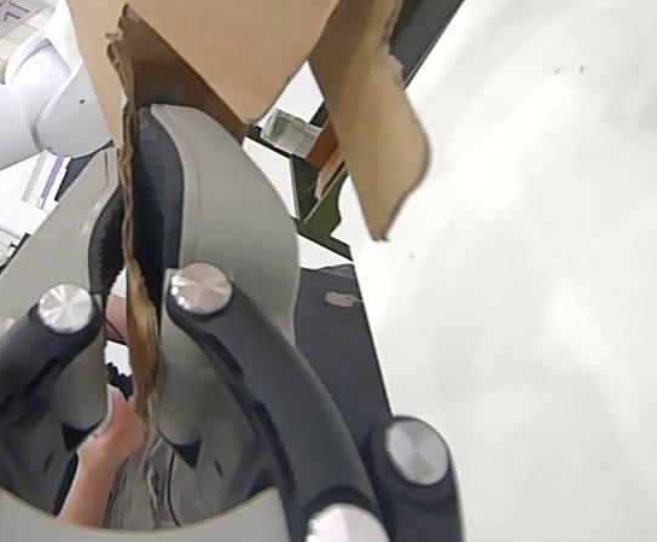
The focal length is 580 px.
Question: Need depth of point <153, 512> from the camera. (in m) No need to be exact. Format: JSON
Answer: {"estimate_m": 0.75}

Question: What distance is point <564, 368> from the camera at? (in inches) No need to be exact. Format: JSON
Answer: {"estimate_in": 14}

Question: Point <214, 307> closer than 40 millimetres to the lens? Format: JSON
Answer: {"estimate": false}

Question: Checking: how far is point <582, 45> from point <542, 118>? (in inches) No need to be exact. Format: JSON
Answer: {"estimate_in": 2}

